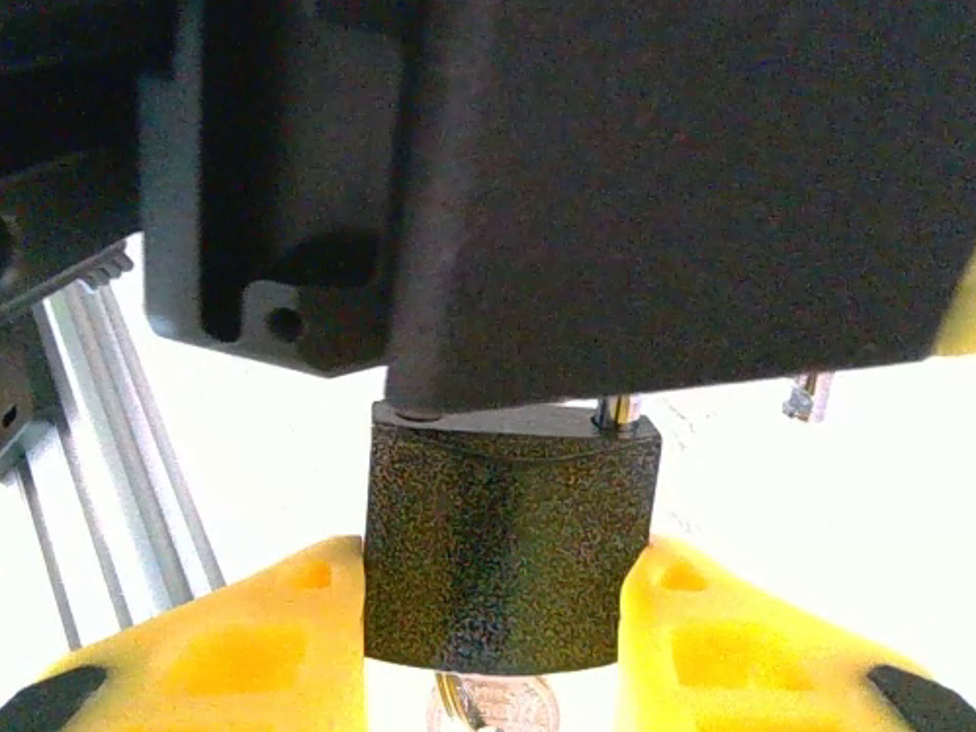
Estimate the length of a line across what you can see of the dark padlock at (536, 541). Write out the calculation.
Physical span ≈ 3.0 cm
Opposite edges: (366, 532), (642, 548)
Apparent span = √((642 - 366)² + (548 - 532)²) = 276 px
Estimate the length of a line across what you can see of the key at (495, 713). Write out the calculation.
Physical span ≈ 1.7 cm
Opposite edges: (425, 713), (558, 713)
Apparent span = 558 - 425 = 133 px
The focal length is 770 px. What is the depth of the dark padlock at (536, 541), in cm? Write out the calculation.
Depth = focal length × physical span / apparent span = 770 × 3.0 / 276 = 8.4 cm
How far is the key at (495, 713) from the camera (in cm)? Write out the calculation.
Depth = focal length × physical span / apparent span = 770 × 1.7 / 133 = 9.8 cm
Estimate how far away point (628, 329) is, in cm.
4.9
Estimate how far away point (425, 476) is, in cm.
8.1
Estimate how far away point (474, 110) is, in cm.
4.4
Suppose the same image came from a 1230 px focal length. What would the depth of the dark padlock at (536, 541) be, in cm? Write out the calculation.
Depth = focal length × physical span / apparent span = 1230 × 3.0 / 276 = 13.4 cm
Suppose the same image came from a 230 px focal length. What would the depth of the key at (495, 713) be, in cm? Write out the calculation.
Depth = focal length × physical span / apparent span = 230 × 1.7 / 133 = 2.9 cm
